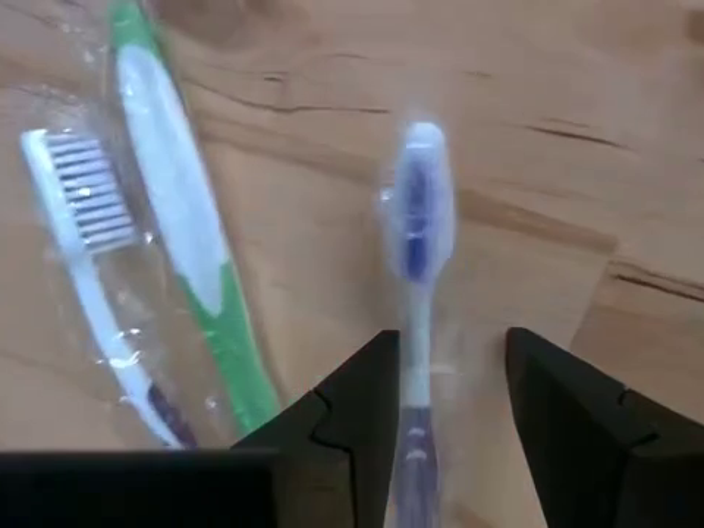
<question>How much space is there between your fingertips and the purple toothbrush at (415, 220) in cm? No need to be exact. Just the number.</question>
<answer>3</answer>
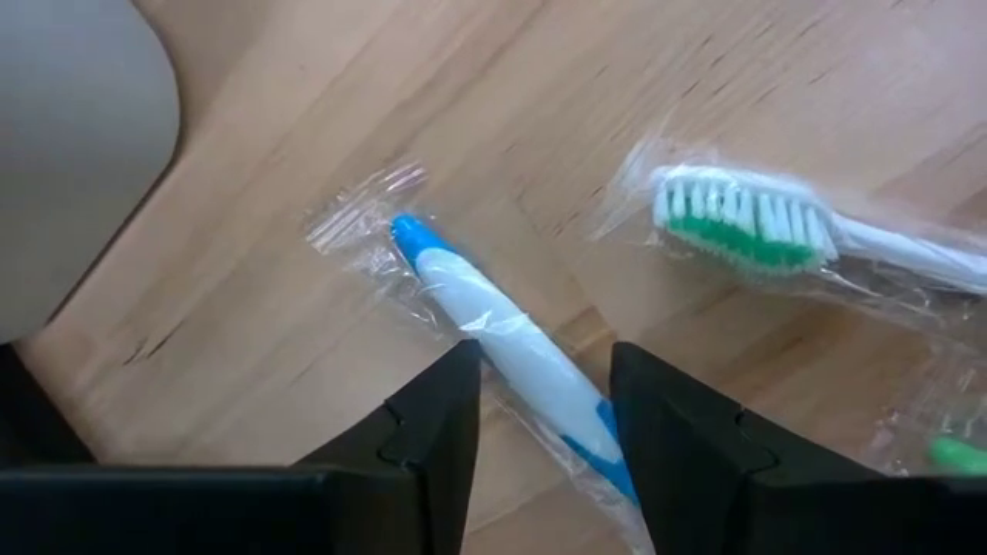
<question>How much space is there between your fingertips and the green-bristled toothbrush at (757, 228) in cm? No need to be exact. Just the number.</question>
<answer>5</answer>
